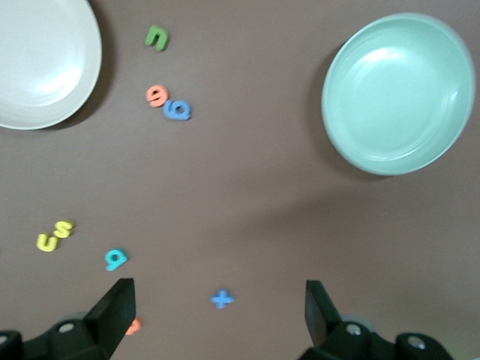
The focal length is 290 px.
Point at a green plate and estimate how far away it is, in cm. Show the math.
Position in the image: (399, 94)
Opposite edges: (340, 152), (457, 35)
Size in the image = √((457 − 340)² + (152 − 35)²) = 165 px
True size ≈ 20.2 cm
Distance from the camera = focal length × true size / size in the image = 290 × 20.2 / 165 = 35.5 cm
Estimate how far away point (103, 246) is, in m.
0.42
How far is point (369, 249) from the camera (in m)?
0.43
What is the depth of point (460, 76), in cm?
37.6
